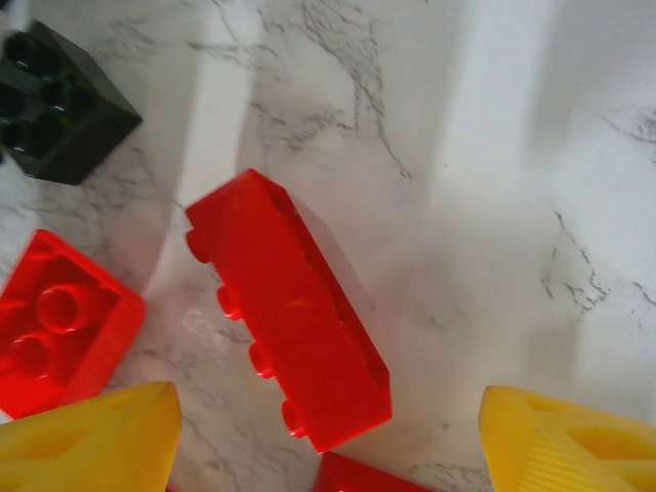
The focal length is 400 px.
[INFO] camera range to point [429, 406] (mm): 116
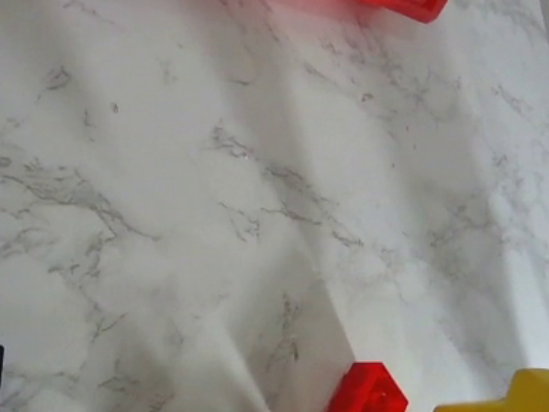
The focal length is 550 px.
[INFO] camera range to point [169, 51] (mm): 267
